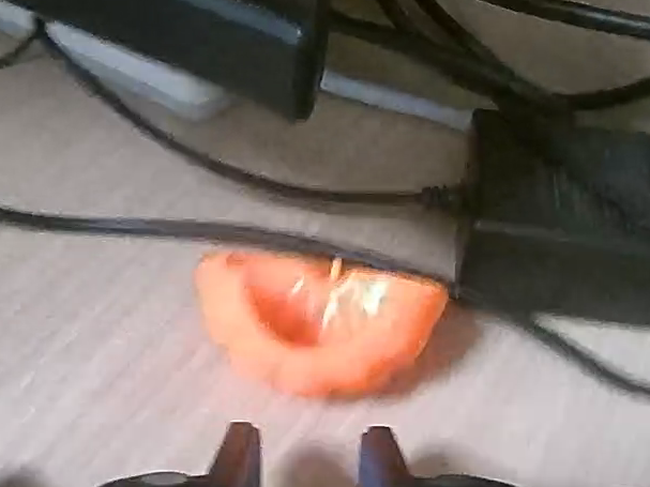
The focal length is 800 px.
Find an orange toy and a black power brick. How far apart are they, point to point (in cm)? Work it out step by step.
Orange toy: at (322, 325), depth ≈ 19.4 cm
Black power brick: at (628, 229), depth ≈ 19.7 cm
Difference in the image plane ≈ 8.4 cm
Depth difference = 19.7 − 19.4 = 0.3 cm
Distance = √(difference in the image plane² + depth difference²) = √(8.4² + 0.3²) = 8.4 cm
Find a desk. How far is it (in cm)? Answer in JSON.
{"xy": [103, 390], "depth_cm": 19.8}
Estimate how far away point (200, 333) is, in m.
0.21
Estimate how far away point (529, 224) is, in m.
0.20
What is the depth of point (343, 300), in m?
0.20
